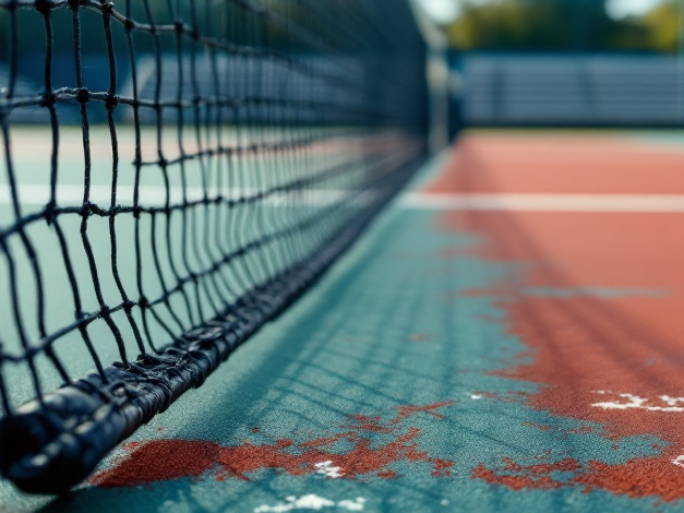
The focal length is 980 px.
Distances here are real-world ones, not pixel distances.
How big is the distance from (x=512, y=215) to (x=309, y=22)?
1.12 meters

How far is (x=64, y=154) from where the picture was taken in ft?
26.4

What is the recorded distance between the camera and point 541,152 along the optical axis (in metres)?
10.9

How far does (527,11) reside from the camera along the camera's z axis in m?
22.7

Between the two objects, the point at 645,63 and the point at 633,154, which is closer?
the point at 633,154

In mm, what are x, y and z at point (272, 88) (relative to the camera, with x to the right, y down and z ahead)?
(-188, -460, 2721)

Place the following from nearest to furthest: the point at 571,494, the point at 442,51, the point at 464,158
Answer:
the point at 571,494
the point at 464,158
the point at 442,51

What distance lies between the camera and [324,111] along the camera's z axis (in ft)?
11.7

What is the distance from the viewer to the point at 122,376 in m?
1.12

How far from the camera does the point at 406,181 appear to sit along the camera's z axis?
5238mm

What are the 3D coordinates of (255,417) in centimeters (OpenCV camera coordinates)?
(-10, 19, 120)

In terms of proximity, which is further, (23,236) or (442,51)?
(442,51)

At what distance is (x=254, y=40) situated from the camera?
228 centimetres

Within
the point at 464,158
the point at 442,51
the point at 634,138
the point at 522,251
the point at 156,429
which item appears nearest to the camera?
the point at 156,429

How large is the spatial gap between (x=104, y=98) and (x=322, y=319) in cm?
65

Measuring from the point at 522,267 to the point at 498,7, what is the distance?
21724 millimetres

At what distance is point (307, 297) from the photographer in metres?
2.06

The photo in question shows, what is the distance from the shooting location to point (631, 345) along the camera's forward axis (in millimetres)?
1562

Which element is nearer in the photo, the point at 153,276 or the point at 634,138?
the point at 153,276

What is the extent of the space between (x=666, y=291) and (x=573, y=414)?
1007mm

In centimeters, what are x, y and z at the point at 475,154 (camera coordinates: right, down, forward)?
(142, -109, 1036)

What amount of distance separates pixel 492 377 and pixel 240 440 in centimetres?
41

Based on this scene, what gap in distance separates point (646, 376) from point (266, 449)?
23.1 inches
